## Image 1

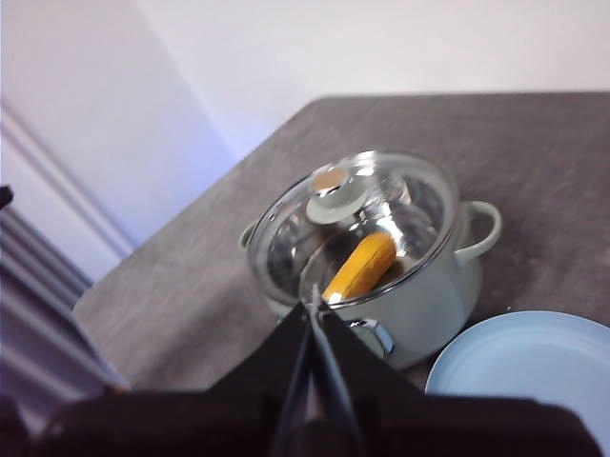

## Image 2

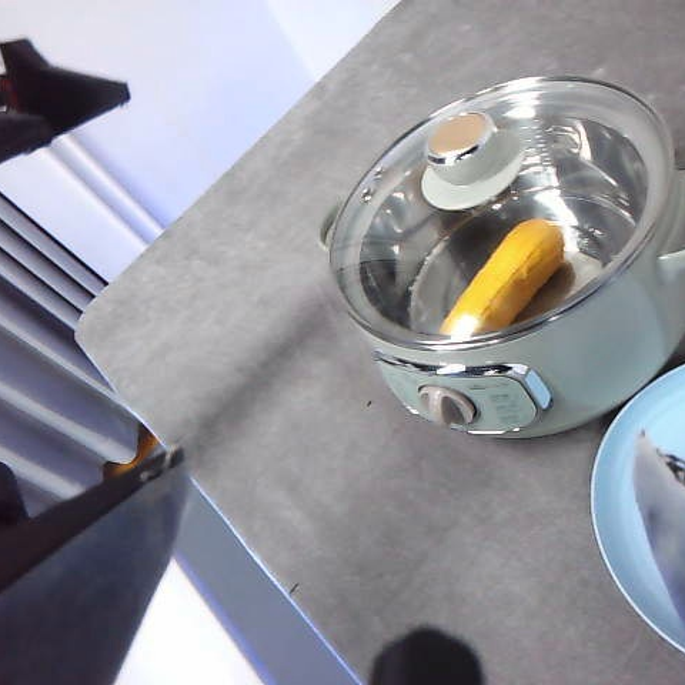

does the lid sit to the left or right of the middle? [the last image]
Right
